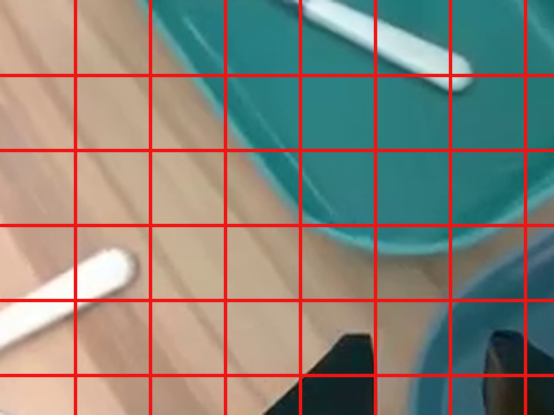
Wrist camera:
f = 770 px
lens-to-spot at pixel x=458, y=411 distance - 32.5cm
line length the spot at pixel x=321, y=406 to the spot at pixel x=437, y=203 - 27.9cm
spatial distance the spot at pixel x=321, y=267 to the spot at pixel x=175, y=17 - 14.0cm
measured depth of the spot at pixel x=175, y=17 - 37.9cm
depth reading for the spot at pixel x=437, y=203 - 34.9cm
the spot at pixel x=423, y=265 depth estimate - 34.5cm
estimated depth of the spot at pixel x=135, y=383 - 34.2cm
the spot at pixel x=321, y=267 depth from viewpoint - 34.8cm
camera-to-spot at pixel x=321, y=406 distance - 7.9cm
